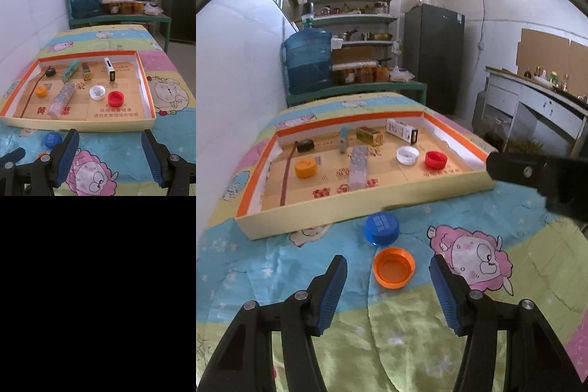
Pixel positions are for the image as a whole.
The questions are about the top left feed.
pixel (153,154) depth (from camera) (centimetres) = 8
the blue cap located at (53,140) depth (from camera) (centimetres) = 20
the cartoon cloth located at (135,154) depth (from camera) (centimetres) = 18
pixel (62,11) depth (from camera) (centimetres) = 75
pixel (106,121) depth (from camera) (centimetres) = 19
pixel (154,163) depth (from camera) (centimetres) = 8
